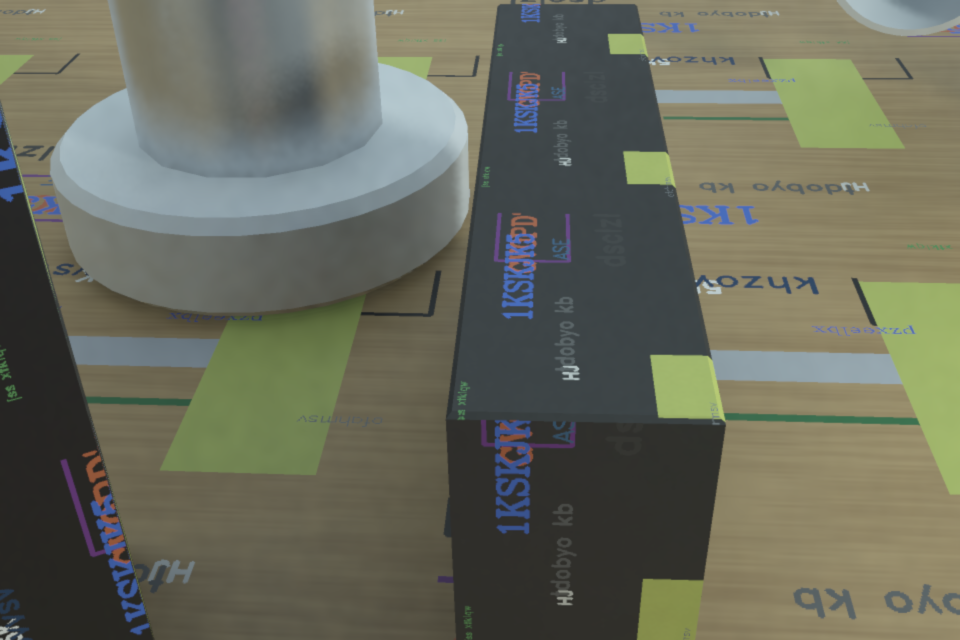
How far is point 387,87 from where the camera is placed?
0.39 meters

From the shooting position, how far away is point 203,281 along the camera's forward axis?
0.32 meters

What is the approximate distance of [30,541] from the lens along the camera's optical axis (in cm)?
15.6

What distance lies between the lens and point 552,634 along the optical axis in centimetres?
16.8

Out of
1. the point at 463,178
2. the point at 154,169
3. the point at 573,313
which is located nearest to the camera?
the point at 573,313

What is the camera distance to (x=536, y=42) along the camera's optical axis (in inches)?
10.31

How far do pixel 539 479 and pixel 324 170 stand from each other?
0.687 ft

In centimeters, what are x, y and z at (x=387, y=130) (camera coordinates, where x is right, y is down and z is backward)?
(-3.1, -6.4, -36.3)

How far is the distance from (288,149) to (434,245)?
57mm

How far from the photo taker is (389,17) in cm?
56.7

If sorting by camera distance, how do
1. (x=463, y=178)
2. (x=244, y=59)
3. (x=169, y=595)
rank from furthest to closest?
(x=463, y=178)
(x=244, y=59)
(x=169, y=595)

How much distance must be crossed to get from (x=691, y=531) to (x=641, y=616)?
0.76 inches

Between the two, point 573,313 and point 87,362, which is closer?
point 573,313

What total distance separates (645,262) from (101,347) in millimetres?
203

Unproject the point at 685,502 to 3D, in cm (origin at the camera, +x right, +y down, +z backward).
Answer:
(2.9, 2.6, -15.0)

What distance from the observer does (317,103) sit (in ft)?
1.08

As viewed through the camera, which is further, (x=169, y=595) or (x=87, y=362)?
(x=87, y=362)

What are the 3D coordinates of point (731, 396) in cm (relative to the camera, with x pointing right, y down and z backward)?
(7.0, 2.1, -29.6)

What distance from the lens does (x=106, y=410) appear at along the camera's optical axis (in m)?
0.30

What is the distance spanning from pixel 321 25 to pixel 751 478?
0.591ft

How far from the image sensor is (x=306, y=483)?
0.27m
